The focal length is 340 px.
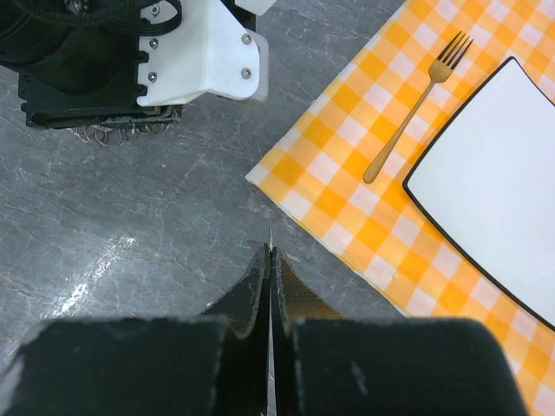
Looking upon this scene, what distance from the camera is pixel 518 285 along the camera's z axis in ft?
1.07

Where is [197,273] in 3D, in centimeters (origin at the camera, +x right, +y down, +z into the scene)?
(-7.0, 5.7, 30.0)

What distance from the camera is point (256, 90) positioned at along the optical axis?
18.9cm

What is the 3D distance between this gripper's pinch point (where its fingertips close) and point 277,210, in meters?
0.17

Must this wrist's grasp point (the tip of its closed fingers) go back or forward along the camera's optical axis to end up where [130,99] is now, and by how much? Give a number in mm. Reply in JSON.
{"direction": "forward", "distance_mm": 41}

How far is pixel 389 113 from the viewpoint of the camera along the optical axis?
0.36 meters

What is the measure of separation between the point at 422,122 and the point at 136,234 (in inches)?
12.22

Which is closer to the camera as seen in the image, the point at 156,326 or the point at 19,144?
the point at 156,326

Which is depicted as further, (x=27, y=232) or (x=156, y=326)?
(x=27, y=232)

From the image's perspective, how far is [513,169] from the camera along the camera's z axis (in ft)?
1.16

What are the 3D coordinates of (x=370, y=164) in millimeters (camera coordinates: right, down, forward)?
(96, -45, 343)

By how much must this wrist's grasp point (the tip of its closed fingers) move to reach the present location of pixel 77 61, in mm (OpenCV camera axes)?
(-100, -96, 23)

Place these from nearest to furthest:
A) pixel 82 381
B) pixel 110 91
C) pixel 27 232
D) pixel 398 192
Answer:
pixel 82 381
pixel 110 91
pixel 27 232
pixel 398 192

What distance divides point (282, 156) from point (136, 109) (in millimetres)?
157

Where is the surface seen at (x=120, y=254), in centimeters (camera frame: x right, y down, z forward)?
(-13.6, 4.0, 29.5)

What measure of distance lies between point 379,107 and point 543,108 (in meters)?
0.19

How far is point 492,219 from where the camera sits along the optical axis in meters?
0.34

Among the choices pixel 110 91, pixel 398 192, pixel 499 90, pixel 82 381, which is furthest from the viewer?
pixel 499 90

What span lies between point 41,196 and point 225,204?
161 mm

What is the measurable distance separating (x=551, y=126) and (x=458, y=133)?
0.12m

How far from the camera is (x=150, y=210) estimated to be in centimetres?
30.6

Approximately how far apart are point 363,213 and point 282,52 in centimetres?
19.2

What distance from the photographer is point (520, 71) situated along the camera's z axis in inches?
14.58

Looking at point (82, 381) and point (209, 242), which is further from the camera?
point (209, 242)

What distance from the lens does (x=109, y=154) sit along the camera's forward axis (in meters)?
0.31

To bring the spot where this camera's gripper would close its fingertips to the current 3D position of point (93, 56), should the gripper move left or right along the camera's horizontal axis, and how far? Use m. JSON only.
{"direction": "left", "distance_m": 0.094}

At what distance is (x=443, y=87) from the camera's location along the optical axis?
0.38 meters
